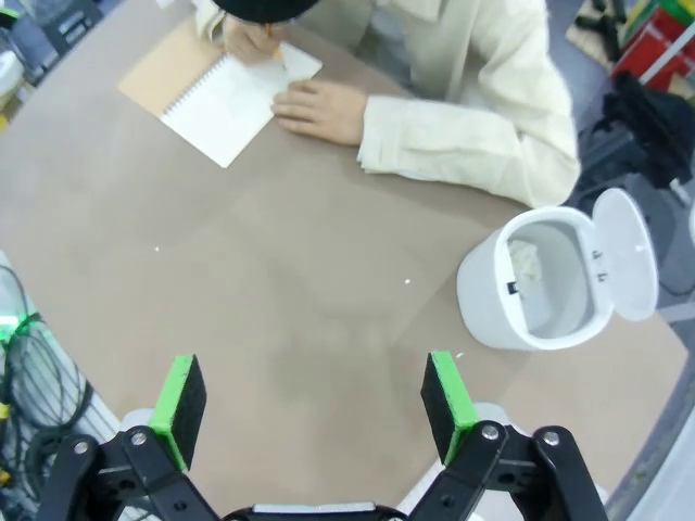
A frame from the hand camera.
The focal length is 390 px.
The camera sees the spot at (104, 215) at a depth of 487 mm.
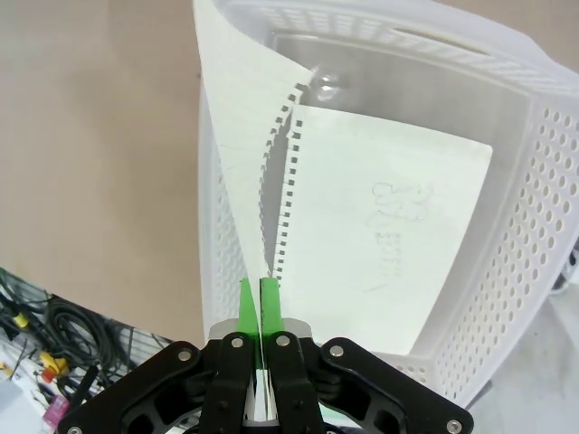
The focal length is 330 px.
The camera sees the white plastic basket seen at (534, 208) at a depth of 173 mm.
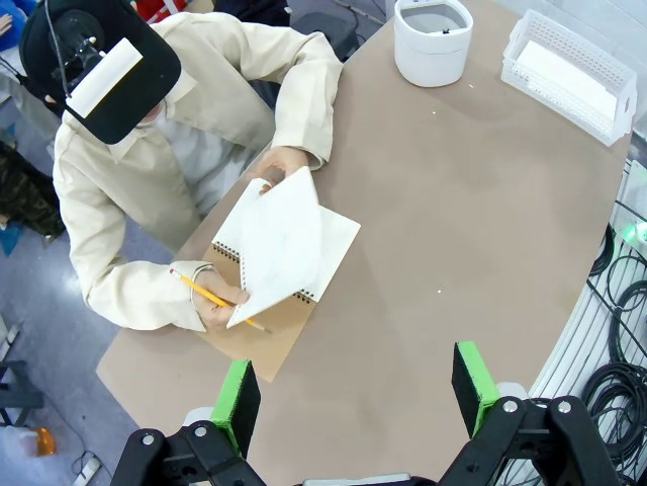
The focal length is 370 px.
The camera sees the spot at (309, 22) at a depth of 1390 mm.
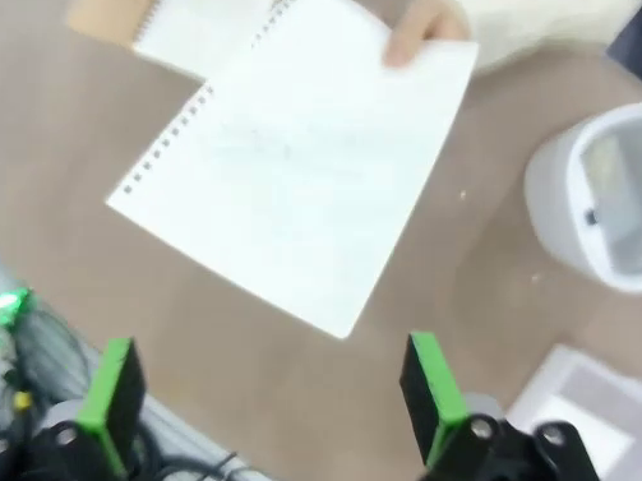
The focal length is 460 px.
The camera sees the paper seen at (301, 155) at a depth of 247 mm.
